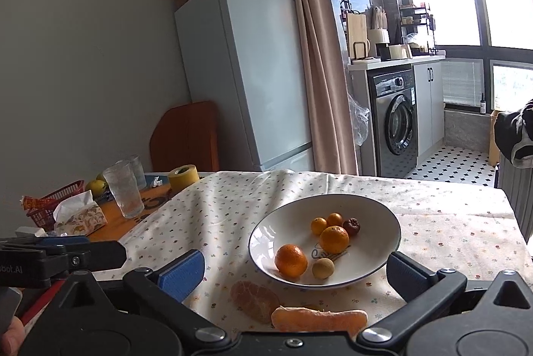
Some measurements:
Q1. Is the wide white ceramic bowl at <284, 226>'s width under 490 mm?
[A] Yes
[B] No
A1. [A] Yes

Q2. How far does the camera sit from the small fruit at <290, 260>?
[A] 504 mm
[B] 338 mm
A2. [B] 338 mm

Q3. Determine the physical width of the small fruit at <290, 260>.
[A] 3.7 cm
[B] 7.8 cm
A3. [A] 3.7 cm

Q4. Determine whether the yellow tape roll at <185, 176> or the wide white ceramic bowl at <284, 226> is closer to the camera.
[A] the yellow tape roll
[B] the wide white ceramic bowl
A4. [B] the wide white ceramic bowl

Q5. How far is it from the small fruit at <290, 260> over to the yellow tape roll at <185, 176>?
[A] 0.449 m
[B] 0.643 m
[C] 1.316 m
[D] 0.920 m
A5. [A] 0.449 m

